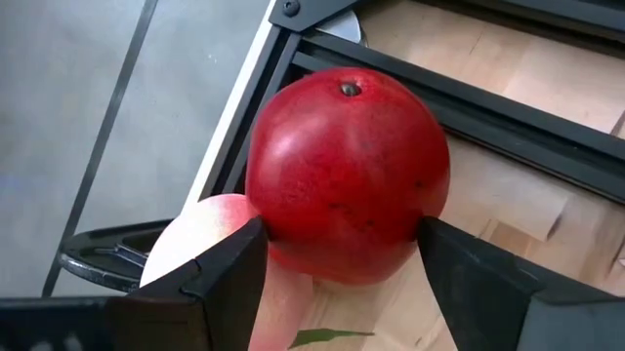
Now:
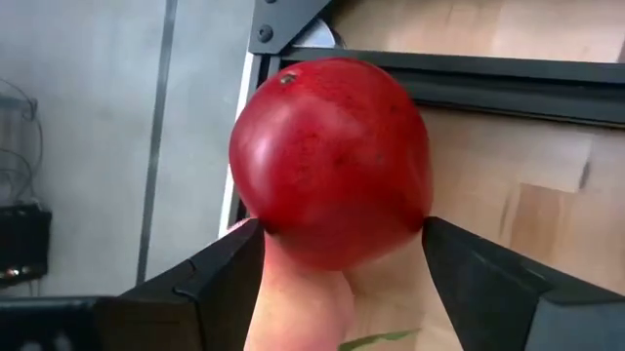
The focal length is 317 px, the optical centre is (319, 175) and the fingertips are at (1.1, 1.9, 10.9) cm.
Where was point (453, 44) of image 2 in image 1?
[472, 73]
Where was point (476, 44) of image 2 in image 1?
[493, 79]
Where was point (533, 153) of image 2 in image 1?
[516, 195]
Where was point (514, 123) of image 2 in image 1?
[507, 163]
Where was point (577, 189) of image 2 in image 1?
[545, 239]
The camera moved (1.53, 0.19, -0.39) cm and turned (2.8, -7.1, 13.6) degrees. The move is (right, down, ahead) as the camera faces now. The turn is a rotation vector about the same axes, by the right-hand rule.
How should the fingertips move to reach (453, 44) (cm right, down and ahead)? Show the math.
Match in image 1: (472, 73)
Lens distortion: small
With the camera's turn undone = (472, 73) rotated by (-2.8, 7.1, -13.6) degrees = (491, 44)
Shift in x = 491 − 453 = 38 px
Pixels from centre = 491 − 319 = 172 px
Depth = (focal length × move right − pixels from centre × move ahead) / shift = (317 × 1.53 − 172 × (-0.39)) / 38 = (485.01 − (-67.08)) / 38 = 552.09 / 38 = 14.5 cm
Right of the camera = (x − centre x) × depth / focal length = (453 − 319) × 14.5 / 317 = 6.1 cm
Down from the camera = (y − centre y) × depth / focal length = (44 − 175) × 14.5 / 317 = -6.0 cm
Offset = (right, down, depth) − fingertips = (6.1, -6.0, 14.5) − (1.1, 1.9, 10.9) = (5.0, -7.9, 3.6) cm
Between the fingers? no
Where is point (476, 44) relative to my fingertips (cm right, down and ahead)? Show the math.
Match in image 1: (493, 79)
Lens distortion: small
With the camera's turn undone = (493, 79) rotated by (-2.8, 7.1, -13.6) degrees = (516, 44)
Shift in x = 516 − 476 = 40 px
Pixels from centre = 516 − 319 = 197 px
Depth = (focal length × move right − pixels from centre × move ahead) / shift = (317 × 1.53 − 197 × (-0.39)) / 40 = (485.01 − (-76.83)) / 40 = 561.84 / 40 = 14.0 cm
Right of the camera = (x − centre x) × depth / focal length = (476 − 319) × 14.0 / 317 = 6.9 cm
Down from the camera = (y − centre y) × depth / focal length = (44 − 175) × 14.0 / 317 = -5.8 cm
Offset = (right, down, depth) − fingertips = (6.9, -5.8, 14.0) − (1.1, 1.9, 10.9) = (5.8, -7.7, 3.1) cm
Between the fingers? no
